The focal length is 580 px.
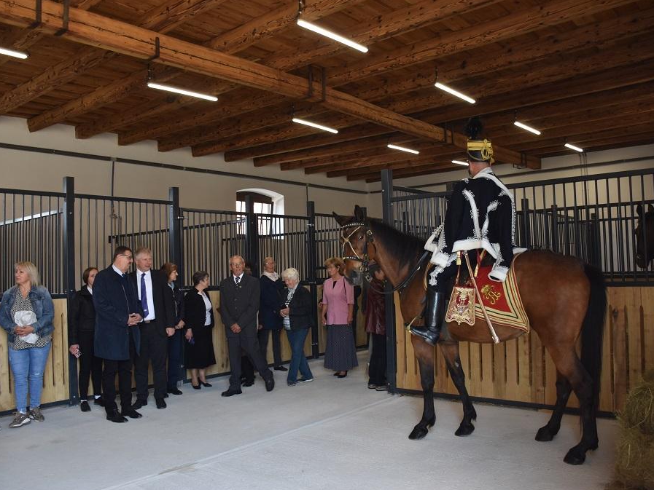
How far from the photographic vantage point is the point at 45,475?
129 inches

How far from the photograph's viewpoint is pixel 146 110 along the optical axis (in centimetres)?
848

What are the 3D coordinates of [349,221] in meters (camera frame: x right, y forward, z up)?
(0.17, 4.31, 0.17)

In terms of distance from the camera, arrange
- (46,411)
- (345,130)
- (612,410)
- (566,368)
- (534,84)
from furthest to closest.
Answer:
(345,130) > (534,84) > (46,411) > (612,410) > (566,368)

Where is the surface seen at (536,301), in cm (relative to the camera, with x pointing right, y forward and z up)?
(125, 347, -34)

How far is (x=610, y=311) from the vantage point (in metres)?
4.16

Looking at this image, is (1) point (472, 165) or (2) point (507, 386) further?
(2) point (507, 386)

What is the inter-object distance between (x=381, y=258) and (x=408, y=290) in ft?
0.98

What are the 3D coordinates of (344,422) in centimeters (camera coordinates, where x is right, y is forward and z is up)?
(13, 428, -131)

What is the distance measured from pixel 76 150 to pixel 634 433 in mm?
8890

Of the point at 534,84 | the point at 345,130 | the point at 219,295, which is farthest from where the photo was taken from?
the point at 345,130

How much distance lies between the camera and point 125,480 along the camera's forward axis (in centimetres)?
315

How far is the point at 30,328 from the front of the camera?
4.48 m

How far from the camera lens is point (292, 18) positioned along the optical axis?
18.0 feet

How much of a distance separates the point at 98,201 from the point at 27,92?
2.74 m

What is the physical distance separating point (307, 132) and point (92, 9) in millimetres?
4496

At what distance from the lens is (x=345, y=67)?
7.25 metres

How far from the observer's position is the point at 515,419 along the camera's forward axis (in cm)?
419

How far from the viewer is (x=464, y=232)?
3.61 meters

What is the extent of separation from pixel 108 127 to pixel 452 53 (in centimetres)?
543

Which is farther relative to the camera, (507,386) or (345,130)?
(345,130)

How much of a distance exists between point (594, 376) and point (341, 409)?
203cm
